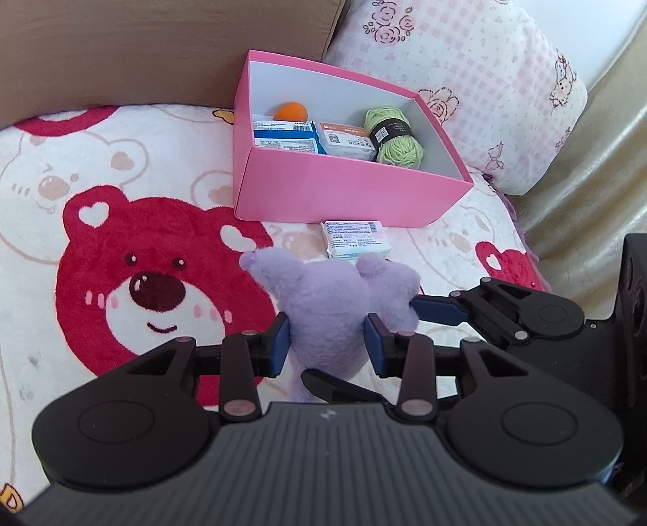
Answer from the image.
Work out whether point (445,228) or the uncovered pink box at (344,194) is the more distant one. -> Point (445,228) is the more distant one.
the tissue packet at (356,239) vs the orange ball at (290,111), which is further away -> The orange ball, it's more distant.
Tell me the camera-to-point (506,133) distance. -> The camera is 0.528 m from point (506,133).
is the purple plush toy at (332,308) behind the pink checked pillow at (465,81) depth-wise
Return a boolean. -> false
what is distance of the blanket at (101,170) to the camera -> Around 0.277 m.
